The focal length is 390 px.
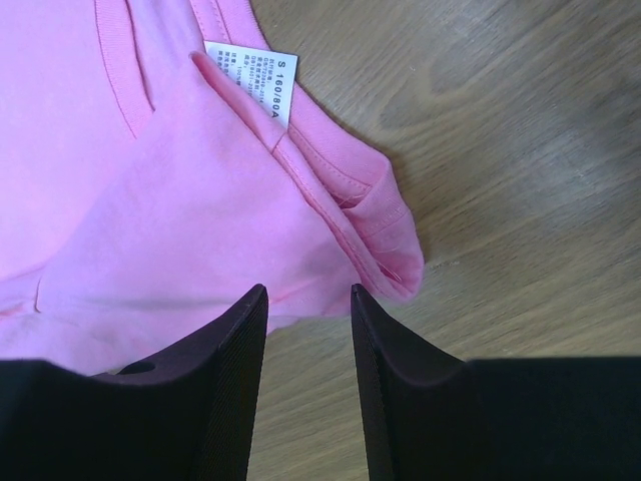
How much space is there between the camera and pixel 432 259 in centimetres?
17.4

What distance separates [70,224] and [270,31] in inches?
6.66

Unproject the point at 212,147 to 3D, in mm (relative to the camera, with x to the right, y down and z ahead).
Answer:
(-47, -40, 167)

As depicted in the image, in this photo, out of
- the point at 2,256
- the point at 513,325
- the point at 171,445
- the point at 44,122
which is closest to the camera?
the point at 171,445

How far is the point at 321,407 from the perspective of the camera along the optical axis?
0.229 metres

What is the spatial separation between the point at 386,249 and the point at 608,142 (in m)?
0.088

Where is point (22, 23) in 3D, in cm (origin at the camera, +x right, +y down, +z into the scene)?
(-15.1, -11.0, 19.6)

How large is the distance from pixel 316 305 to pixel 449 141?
0.087 meters

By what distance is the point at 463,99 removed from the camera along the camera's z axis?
0.146 meters

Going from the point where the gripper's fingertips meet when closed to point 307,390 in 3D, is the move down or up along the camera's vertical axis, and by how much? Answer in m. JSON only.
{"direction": "down", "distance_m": 0.066}

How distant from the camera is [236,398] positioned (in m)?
0.098

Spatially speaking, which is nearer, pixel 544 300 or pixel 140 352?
pixel 544 300

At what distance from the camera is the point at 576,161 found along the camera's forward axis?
5.59 inches

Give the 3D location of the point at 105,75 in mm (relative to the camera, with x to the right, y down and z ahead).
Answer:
(-107, -82, 191)

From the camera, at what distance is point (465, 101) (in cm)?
14.6

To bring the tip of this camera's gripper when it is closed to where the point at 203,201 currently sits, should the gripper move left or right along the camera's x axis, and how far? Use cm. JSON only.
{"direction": "left", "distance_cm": 4.9}

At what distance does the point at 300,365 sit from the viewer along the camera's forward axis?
0.728 ft

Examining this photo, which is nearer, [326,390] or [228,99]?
[228,99]

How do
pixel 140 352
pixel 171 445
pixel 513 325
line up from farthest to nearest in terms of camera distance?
pixel 140 352, pixel 513 325, pixel 171 445

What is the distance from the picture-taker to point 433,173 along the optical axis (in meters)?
0.160

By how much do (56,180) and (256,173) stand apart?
14.1 cm

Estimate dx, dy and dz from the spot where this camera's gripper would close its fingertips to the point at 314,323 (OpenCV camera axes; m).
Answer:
(0.002, 0.023, 0.058)

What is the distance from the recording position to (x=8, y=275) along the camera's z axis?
0.881 ft

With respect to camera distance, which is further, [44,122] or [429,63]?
[44,122]

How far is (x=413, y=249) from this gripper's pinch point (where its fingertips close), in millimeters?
49

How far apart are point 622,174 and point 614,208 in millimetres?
13

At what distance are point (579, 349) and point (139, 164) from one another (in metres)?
0.214
